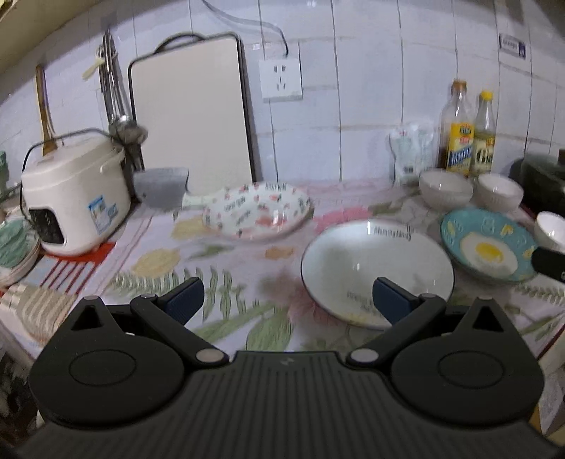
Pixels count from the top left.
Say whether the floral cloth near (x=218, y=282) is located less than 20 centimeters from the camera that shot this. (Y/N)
N
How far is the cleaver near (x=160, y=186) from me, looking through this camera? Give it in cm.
I'd say 57.7 centimeters.
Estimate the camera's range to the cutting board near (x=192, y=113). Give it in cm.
Roughly 52.0 centimeters.
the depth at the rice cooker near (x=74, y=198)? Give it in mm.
It's roughly 391 millimeters from the lens.
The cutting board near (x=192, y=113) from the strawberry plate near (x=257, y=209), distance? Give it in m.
Close to 0.258 meters.
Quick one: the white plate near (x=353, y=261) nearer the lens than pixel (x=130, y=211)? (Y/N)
Y
